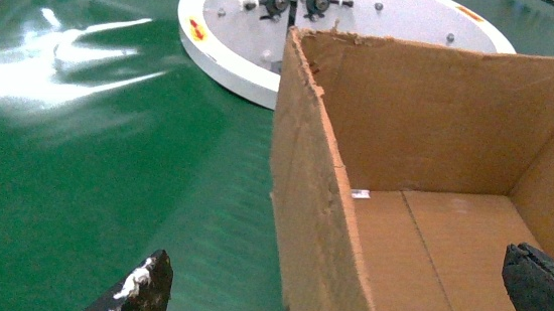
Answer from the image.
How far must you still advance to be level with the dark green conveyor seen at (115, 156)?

Approximately 34 cm.

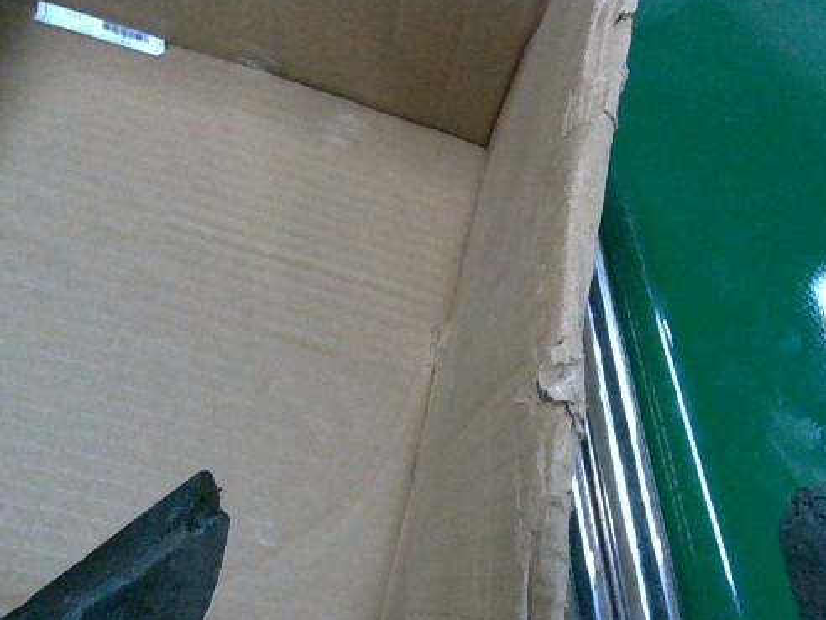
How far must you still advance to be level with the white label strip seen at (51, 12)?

Approximately 33 cm.

